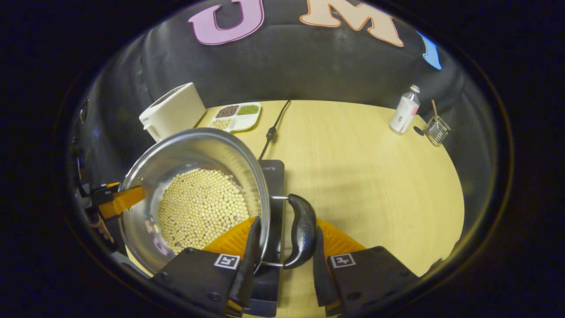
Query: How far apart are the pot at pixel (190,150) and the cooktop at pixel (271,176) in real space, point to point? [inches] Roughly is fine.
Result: 6 in
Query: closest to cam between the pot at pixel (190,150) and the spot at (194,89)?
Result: It's the pot at pixel (190,150).
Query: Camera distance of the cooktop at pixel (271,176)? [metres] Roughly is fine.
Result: That's 0.22 m.
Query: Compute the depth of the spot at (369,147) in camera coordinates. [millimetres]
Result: The camera is 320 mm from the spot at (369,147).
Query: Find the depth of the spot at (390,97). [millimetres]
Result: 396 mm.
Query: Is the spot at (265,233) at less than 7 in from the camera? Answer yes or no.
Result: yes
